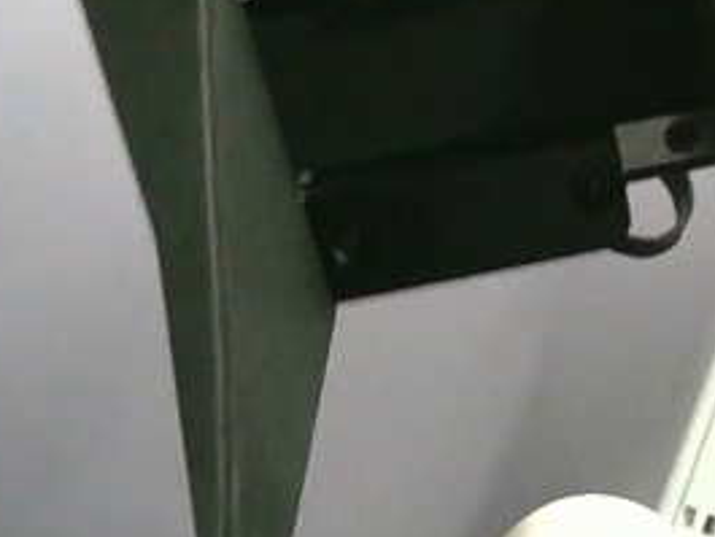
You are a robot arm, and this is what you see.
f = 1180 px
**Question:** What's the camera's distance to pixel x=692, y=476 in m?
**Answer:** 0.482 m

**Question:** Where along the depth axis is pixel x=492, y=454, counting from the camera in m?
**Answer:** 0.782 m

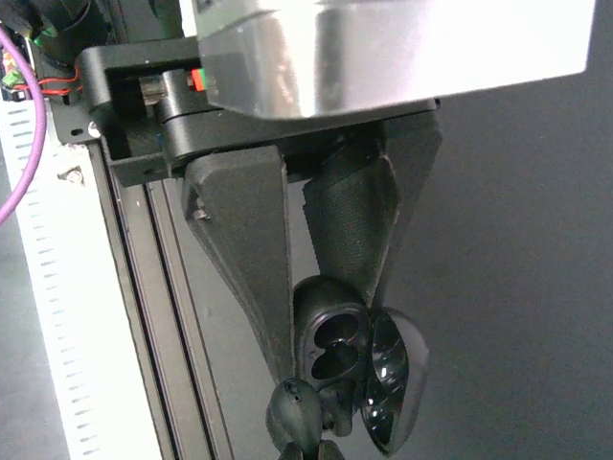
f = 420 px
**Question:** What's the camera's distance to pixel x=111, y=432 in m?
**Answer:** 0.349 m

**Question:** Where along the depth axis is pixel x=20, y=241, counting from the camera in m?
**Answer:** 0.357 m

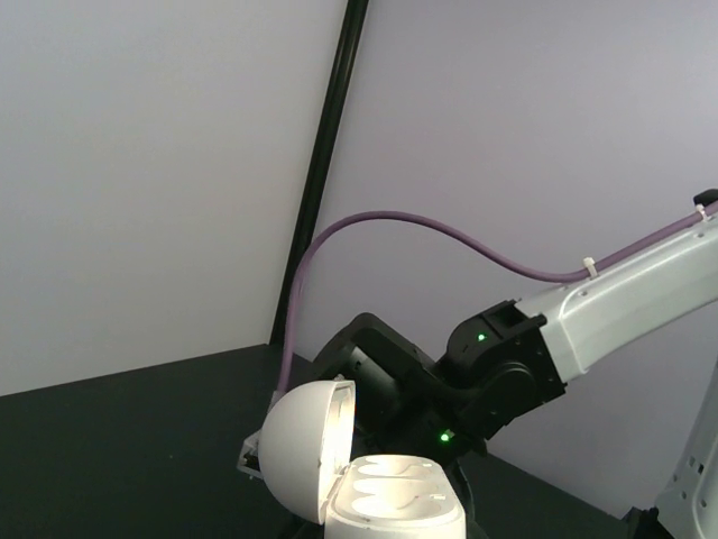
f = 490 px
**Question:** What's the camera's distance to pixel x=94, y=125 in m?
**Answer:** 0.642 m

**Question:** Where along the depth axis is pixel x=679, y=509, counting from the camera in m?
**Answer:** 0.388 m

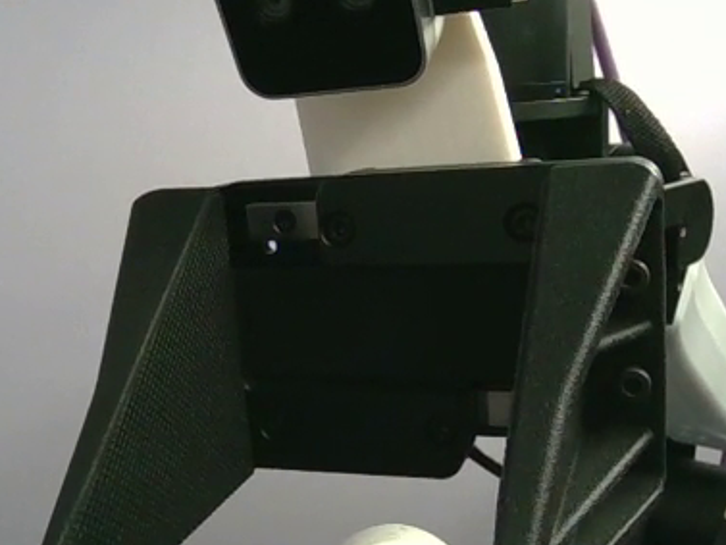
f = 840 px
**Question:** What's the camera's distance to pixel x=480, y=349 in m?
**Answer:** 0.177 m

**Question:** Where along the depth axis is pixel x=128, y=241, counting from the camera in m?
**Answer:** 0.177 m

